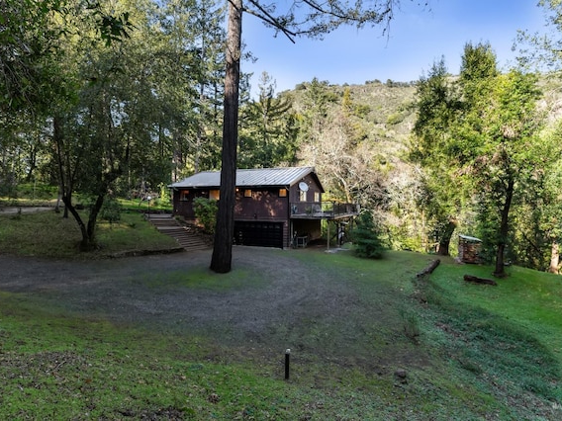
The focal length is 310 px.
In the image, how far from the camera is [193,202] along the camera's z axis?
23.3 m

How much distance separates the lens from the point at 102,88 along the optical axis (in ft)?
37.2

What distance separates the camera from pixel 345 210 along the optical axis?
76.4ft

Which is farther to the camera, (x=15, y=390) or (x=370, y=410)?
(x=370, y=410)

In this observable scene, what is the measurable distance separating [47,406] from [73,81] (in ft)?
16.3

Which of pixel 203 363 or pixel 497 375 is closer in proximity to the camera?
pixel 203 363

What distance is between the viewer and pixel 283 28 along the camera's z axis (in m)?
8.29

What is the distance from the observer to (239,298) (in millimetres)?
10347

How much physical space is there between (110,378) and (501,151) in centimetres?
1631

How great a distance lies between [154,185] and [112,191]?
1916mm

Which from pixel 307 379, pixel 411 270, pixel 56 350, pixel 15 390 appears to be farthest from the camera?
pixel 411 270

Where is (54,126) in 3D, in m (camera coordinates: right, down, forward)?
(-9.12, -3.37, 12.12)

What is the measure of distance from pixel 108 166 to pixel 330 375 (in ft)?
41.2

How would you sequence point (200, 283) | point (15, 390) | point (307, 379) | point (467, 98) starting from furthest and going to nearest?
point (467, 98), point (200, 283), point (307, 379), point (15, 390)

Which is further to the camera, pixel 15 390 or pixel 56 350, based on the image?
pixel 56 350

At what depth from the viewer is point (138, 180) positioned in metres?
15.0

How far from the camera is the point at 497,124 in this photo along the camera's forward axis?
13.8 metres

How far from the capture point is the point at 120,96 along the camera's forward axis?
470 inches

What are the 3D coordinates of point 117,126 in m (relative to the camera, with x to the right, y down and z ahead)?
(-6.89, -3.51, 12.72)

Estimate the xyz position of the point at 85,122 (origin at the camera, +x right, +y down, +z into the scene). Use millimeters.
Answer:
(-7892, -3573, 12174)

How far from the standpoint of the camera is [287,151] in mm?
38396

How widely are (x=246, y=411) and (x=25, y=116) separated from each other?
694 centimetres

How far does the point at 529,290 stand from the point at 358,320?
9.52 meters
